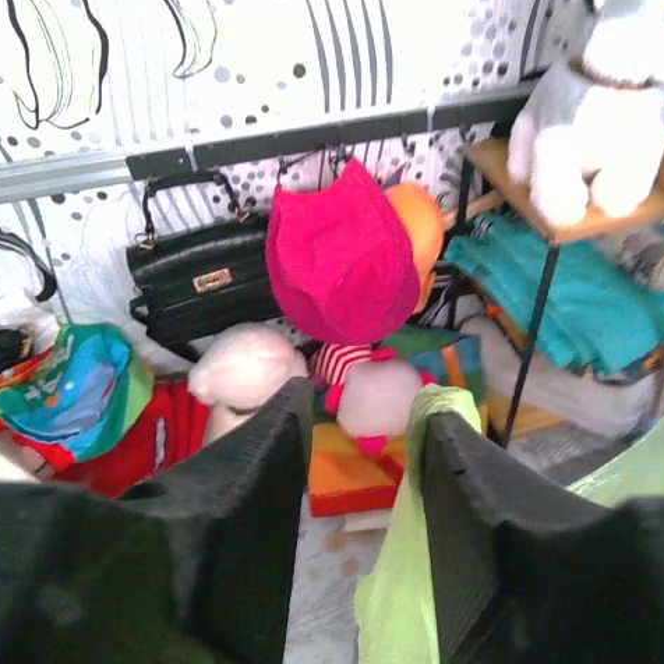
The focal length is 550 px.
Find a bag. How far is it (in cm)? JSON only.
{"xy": [200, 279], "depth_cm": 63.8}
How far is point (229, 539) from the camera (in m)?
0.066
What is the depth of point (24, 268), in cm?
62.3
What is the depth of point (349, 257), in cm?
58.7
